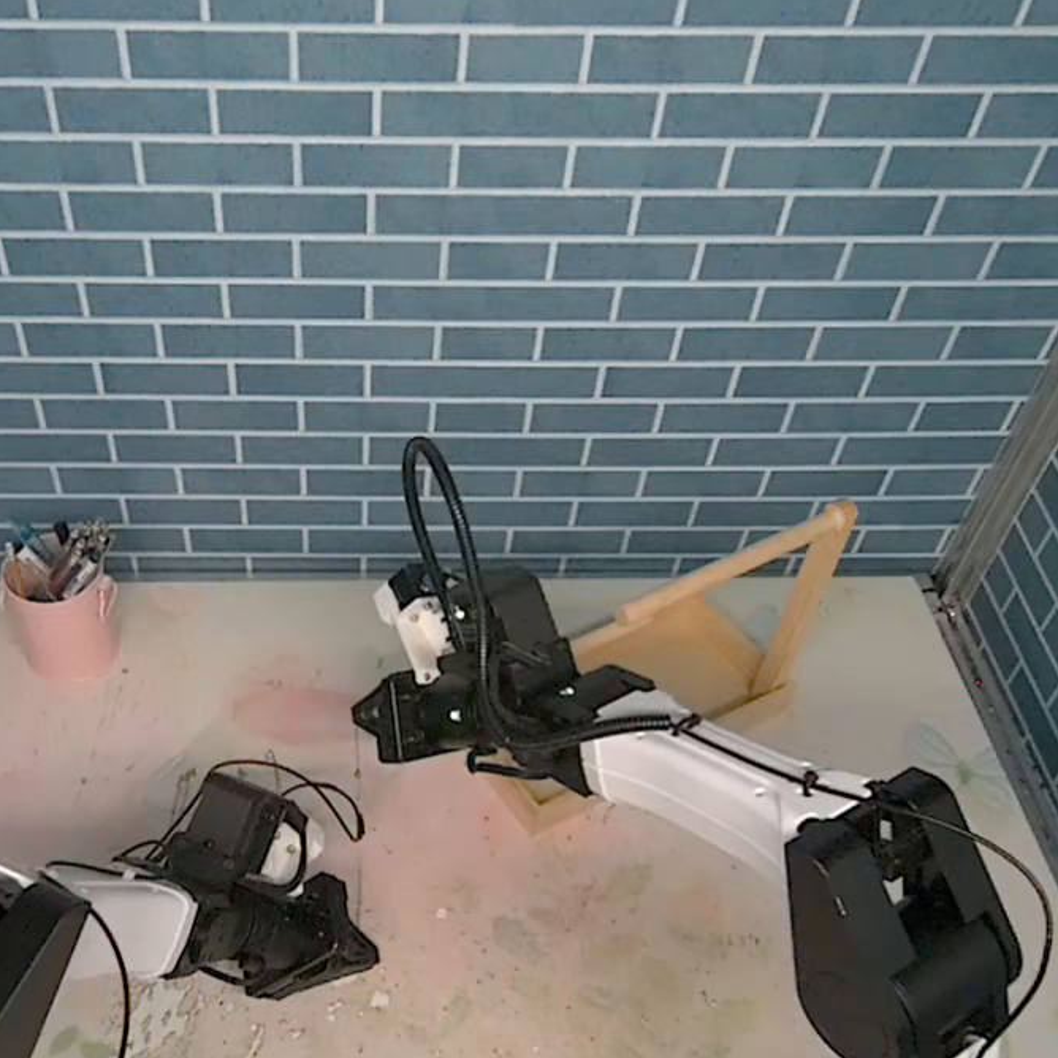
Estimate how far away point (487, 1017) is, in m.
0.934
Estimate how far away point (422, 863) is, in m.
1.018
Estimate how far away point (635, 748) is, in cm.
68.2
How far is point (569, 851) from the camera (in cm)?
103.1
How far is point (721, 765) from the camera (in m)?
0.641
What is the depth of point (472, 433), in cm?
112.5
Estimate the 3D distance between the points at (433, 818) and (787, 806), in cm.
48.8
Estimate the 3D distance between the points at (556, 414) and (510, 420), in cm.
4.4
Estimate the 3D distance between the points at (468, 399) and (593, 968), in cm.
52.8
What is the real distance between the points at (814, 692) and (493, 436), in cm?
39.6
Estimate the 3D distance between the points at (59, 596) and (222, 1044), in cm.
42.7
